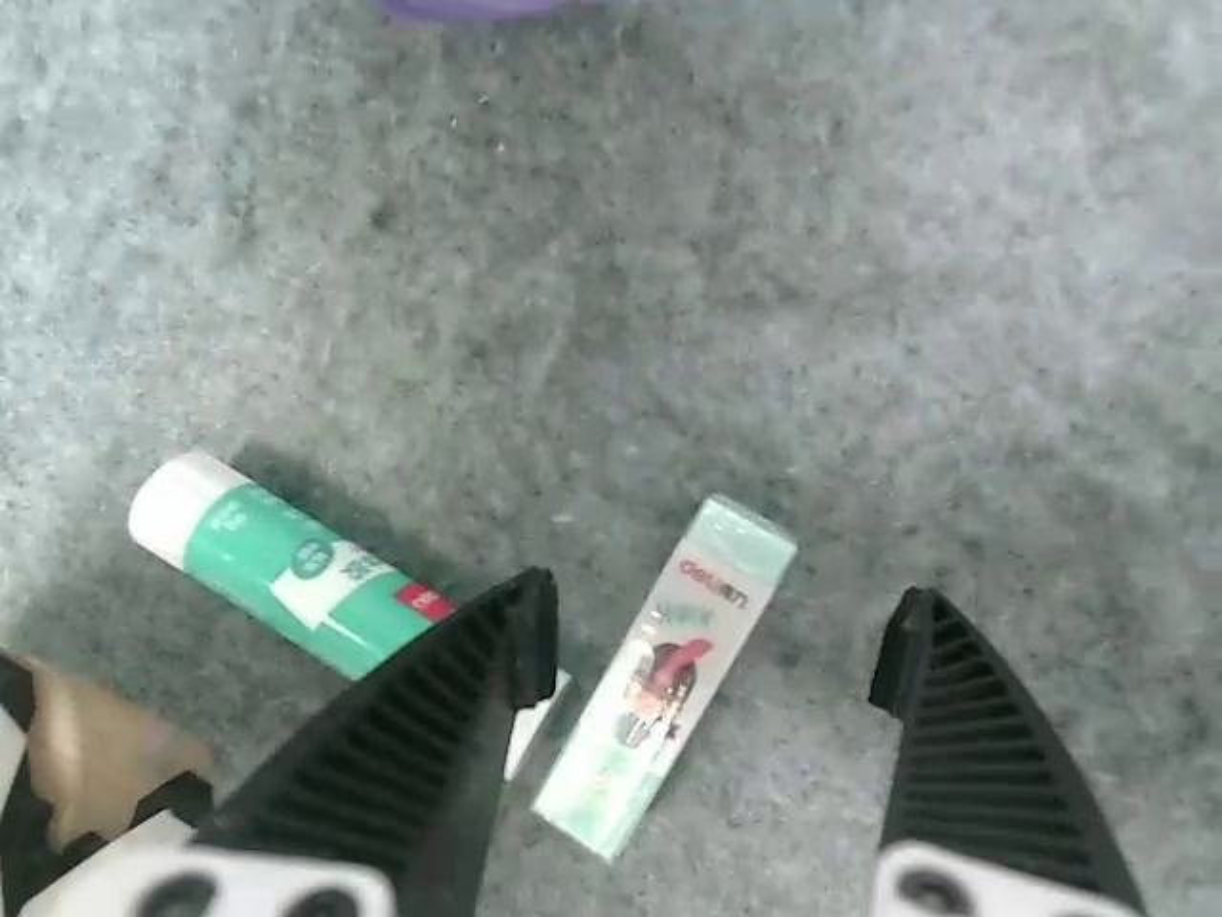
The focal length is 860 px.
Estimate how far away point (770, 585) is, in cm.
13.3
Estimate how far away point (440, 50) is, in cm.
15.7
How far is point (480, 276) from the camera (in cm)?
15.6
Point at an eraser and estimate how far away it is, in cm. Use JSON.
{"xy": [715, 587], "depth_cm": 13.4}
